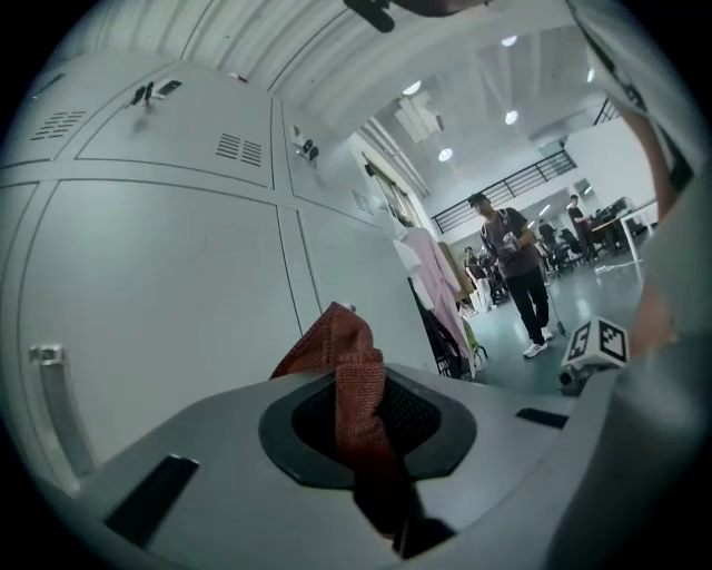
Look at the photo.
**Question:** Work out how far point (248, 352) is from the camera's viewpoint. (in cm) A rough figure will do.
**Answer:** Approx. 12 cm

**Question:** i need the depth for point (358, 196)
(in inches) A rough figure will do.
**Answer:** Approx. 16 in

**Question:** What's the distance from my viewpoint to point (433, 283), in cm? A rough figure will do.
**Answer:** Approx. 98 cm

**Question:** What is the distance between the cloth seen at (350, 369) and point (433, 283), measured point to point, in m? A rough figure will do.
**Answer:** Approx. 1.01 m

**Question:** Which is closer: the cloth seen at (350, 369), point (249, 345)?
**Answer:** The cloth seen at (350, 369)

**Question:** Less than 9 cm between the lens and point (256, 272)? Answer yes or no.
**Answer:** No

